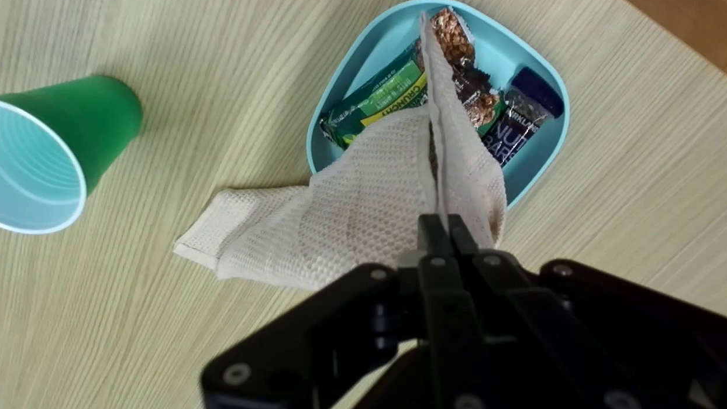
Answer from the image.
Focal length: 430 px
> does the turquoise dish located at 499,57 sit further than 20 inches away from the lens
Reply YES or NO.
NO
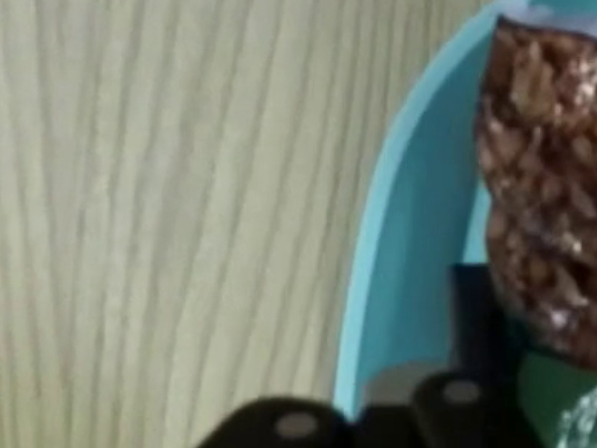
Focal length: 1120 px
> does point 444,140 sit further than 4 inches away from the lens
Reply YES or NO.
YES
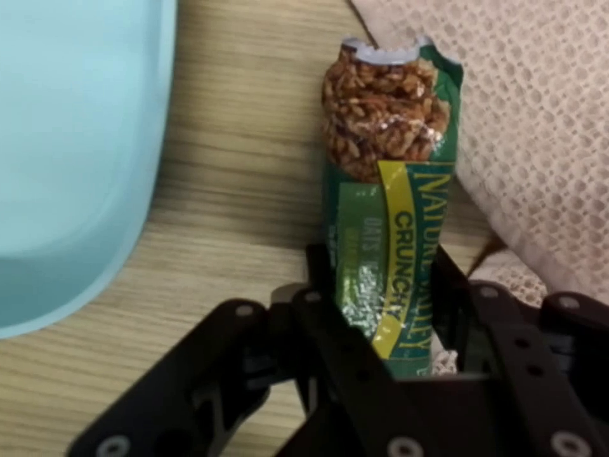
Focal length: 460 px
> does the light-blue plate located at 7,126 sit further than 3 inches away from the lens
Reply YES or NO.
YES
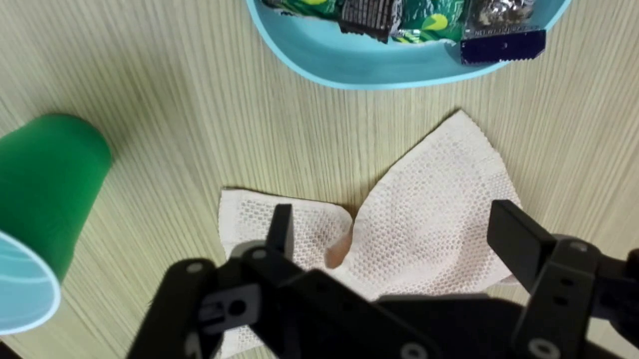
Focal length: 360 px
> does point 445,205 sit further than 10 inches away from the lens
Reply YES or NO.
YES
